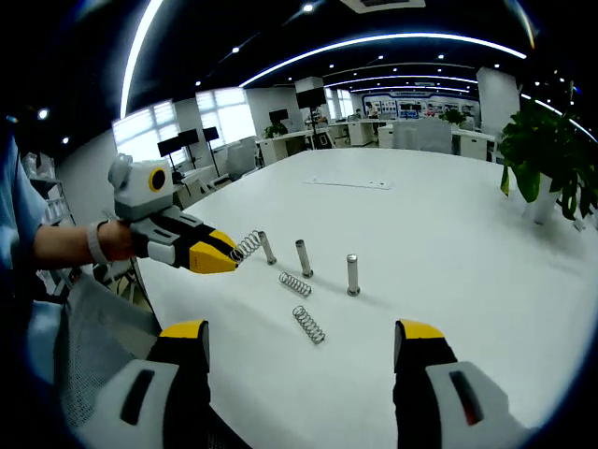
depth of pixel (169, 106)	11 feet
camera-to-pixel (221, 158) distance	15 feet
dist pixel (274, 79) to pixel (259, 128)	5 feet
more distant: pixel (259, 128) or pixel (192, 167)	pixel (259, 128)
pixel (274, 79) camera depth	15 feet
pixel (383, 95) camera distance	18 feet
